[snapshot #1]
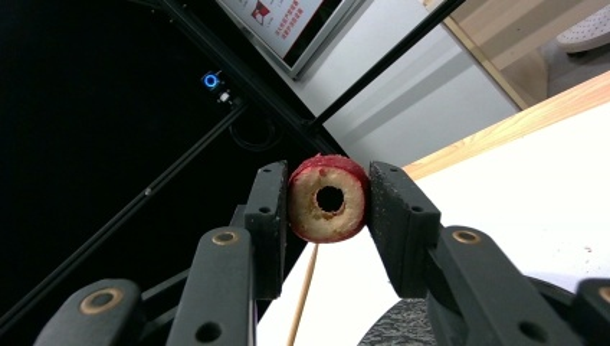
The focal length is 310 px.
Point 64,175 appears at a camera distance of 112 centimetres.
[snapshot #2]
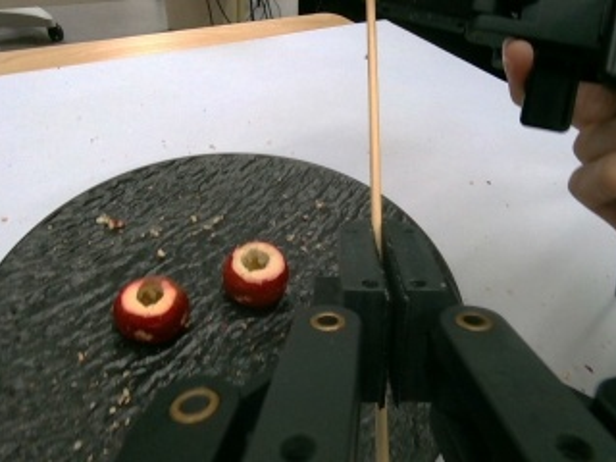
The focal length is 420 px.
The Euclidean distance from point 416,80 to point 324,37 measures 13 centimetres.
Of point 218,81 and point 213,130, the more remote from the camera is point 218,81.
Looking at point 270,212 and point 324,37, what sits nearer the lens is point 270,212.
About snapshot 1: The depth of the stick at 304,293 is 49 centimetres.
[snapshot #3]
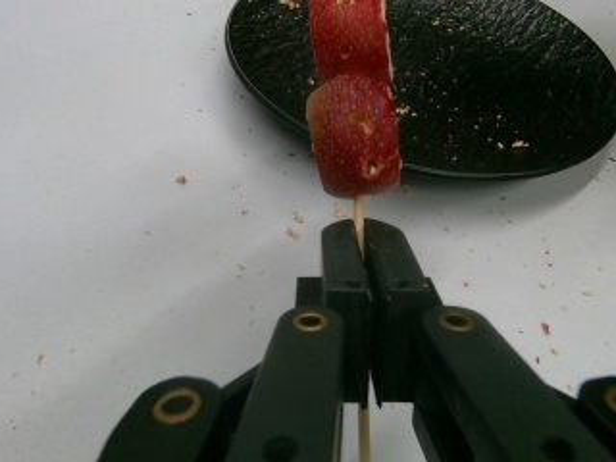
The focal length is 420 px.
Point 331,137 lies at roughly 9 centimetres from the camera.
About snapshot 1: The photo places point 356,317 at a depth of 34 centimetres.
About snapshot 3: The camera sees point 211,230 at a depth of 16 centimetres.
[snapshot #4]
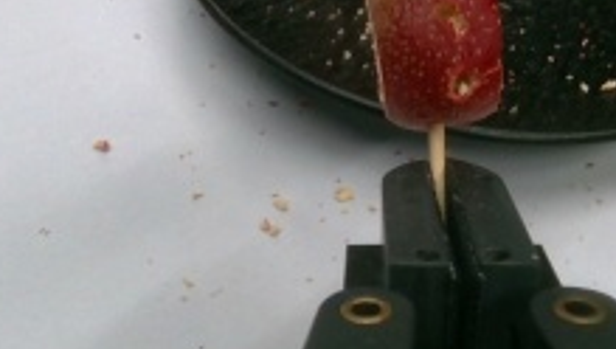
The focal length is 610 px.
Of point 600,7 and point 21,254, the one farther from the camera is point 600,7.
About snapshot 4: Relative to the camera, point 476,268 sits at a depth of 7 centimetres.
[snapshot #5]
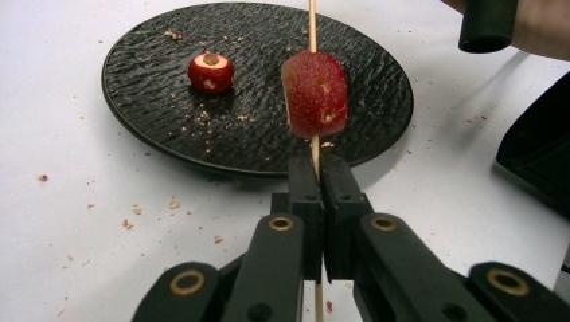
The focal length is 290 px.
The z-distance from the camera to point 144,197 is 15 centimetres.
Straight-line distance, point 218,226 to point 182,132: 6 centimetres.
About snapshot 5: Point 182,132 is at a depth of 16 centimetres.
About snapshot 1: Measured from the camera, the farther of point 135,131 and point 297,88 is point 297,88.
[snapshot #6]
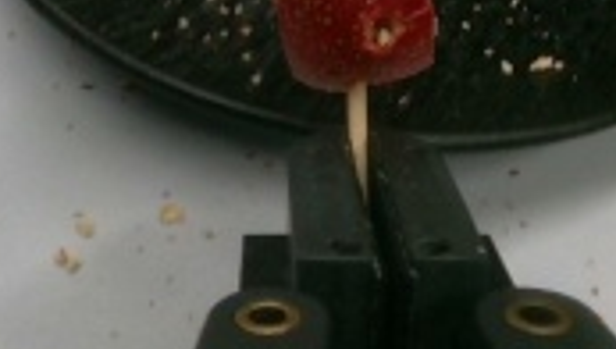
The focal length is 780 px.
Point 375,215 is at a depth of 9 centimetres.
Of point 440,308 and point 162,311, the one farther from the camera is point 162,311.
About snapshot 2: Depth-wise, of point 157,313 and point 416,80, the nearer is point 157,313.
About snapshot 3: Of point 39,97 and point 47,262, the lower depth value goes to point 47,262.
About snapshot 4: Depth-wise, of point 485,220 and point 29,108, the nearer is point 485,220.
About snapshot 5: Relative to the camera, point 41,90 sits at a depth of 19 centimetres.
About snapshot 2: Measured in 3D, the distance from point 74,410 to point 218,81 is 30 centimetres.
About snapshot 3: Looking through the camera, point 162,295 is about 15 centimetres away.
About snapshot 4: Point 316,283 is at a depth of 15 centimetres.
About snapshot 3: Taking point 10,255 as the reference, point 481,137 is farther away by 4 centimetres.
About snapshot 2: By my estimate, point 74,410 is 16 centimetres from the camera.
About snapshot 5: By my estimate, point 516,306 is 5 centimetres from the camera.
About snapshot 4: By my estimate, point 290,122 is 19 centimetres from the camera.
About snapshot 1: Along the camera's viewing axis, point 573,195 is 24 centimetres out.
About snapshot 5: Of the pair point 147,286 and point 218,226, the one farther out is point 218,226.
